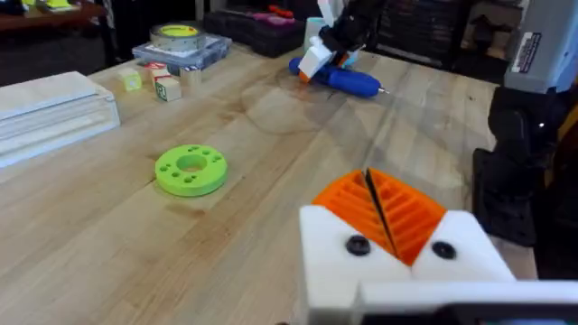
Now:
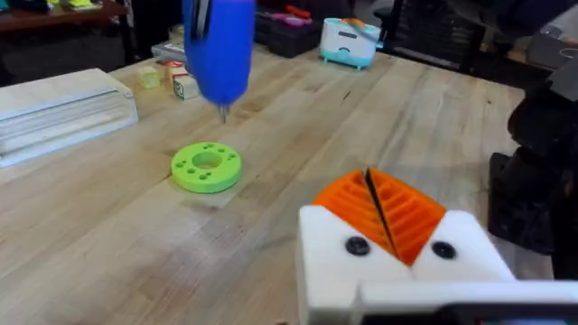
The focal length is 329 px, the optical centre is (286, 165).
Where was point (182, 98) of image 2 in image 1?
[165, 101]
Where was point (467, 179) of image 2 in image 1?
[451, 175]
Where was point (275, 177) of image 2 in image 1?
[261, 178]
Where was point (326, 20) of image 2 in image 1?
[309, 19]
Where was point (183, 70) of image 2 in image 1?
[166, 72]
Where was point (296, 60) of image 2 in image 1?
[280, 59]
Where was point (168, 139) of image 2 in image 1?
[151, 142]
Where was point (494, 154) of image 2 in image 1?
[476, 150]
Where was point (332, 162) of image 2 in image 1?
[319, 161]
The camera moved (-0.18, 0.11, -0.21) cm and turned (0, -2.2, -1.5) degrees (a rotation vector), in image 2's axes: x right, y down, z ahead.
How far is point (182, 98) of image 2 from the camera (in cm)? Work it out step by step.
Same point in image 1: (165, 101)
Lens distortion: small
Corrected for the turn = (165, 101) rotated by (0, 2.2, 1.5) degrees = (181, 99)
Disparity in x = 181 - 182 = -1 px, too small to triangulate
Depth ≈ 59.0 cm
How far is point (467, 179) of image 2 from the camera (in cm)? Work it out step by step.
Same point in image 1: (451, 175)
Lens distortion: small
Corrected for the turn = (451, 175) rotated by (0, 2.2, 1.5) degrees = (467, 180)
Disparity in y = 180 - 179 = 1 px, too small to triangulate
Depth ≈ 48.7 cm
